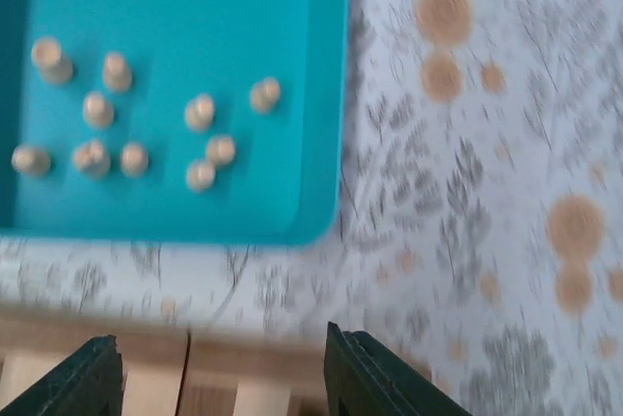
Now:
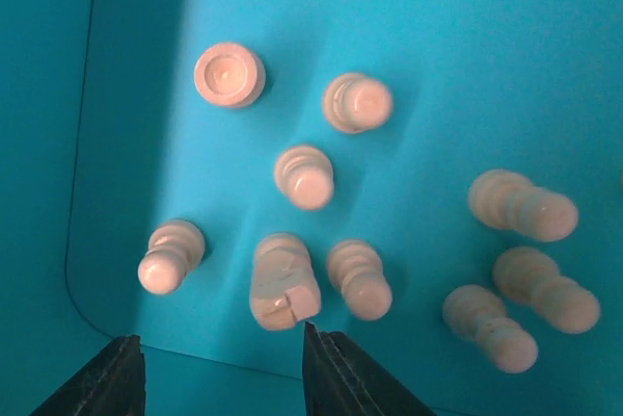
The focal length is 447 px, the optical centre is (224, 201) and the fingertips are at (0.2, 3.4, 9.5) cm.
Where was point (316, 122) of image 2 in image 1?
[102, 86]
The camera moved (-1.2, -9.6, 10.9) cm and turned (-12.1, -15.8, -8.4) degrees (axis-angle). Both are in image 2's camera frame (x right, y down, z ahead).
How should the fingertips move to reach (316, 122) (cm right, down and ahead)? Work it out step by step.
In image 1: (102, 86)
Lens distortion: small
With the camera's turn undone = (102, 86) rotated by (12.1, 15.8, 8.4) degrees = (249, -25)
Shift in y = -25 - 122 = -147 px
Pixels from centre = -25 - 201 = -226 px
Depth = (focal length * move down - pixels from centre * move ahead) / shift = (447 * (-9.6) - (-226) * 10.9) / (-147) = (-4291.2 - (-2463.4)) / (-147) = -1827.8 / (-147) = 12.4 cm
Right of the camera = (x - centre x) * depth / focal length = (316 - 224) * 12.4 / 447 = 2.6 cm
Down from the camera = (y - centre y) * depth / focal length = (122 - 201) * 12.4 / 447 = -2.2 cm
Offset = (right, down, depth) - fingertips = (2.6, -2.2, 12.4) - (0.2, 3.4, 9.5) = (2.4, -5.6, 2.9) cm
Would the fingertips close on that exact spot? no
